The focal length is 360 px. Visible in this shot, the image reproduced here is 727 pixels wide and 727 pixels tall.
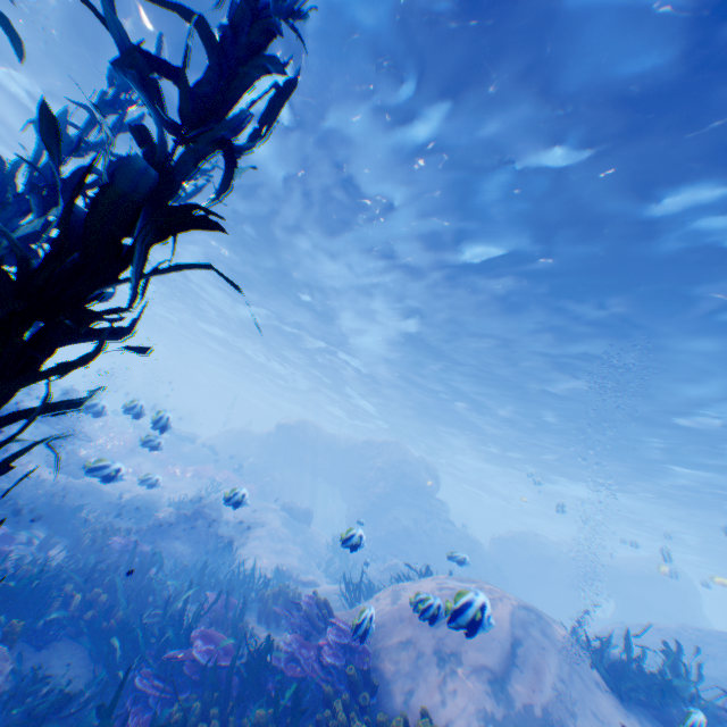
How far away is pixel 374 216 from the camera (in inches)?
490

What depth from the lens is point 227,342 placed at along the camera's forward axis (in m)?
34.8

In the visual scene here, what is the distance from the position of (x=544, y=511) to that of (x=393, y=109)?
46966mm

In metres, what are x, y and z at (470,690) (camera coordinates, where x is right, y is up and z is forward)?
(1.71, -5.20, 5.79)

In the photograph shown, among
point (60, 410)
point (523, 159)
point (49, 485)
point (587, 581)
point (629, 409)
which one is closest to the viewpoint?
point (60, 410)

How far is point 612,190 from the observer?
8.55 meters

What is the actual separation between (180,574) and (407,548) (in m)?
16.5

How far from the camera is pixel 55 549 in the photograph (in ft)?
30.8

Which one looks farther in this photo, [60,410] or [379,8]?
[379,8]

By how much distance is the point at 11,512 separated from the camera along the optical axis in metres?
9.11

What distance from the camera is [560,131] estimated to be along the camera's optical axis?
26.0ft

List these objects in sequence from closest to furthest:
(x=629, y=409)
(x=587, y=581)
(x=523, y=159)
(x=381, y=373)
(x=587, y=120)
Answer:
1. (x=587, y=120)
2. (x=523, y=159)
3. (x=629, y=409)
4. (x=381, y=373)
5. (x=587, y=581)

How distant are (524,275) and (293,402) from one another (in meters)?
39.6

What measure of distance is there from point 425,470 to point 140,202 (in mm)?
28472

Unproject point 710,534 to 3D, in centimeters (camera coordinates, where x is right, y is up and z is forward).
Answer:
(2546, -1254, 2667)

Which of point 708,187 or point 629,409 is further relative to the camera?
point 629,409

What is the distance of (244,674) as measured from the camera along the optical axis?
6.16 metres

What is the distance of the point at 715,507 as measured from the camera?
22078mm

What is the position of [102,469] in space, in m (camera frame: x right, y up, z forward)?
(-5.11, -2.08, 7.12)

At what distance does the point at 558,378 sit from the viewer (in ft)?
54.6

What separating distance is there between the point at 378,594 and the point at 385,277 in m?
11.3

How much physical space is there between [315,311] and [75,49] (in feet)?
43.7

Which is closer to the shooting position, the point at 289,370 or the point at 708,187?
the point at 708,187
